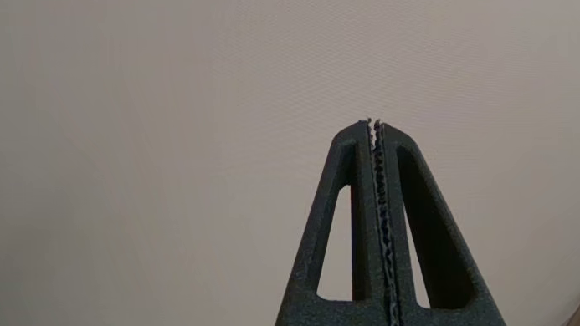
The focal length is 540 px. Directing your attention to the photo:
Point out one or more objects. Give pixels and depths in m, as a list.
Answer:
- door (158, 75): 0.389 m

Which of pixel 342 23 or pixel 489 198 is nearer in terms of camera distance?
pixel 342 23

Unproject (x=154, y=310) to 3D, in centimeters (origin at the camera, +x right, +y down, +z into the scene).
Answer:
(-15.0, 16.2, 60.5)

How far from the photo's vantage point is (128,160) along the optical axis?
1.454 ft

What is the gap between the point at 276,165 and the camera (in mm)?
461

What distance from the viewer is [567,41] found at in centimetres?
39.5

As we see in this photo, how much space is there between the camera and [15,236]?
19.40 inches

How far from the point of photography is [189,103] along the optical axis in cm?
40.9

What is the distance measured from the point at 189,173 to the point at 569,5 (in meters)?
0.318

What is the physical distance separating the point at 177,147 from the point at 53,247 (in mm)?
170

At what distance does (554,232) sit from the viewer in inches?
22.31

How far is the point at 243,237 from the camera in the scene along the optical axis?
52.6 centimetres

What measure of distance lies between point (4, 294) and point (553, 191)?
55.3 cm

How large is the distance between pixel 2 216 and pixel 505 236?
48.2 centimetres

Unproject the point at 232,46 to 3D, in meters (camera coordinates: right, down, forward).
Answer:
(-0.040, -0.081, 0.379)

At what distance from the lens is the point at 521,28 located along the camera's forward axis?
15.10 inches

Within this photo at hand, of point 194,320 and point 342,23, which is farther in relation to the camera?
point 194,320

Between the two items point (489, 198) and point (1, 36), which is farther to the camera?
point (489, 198)
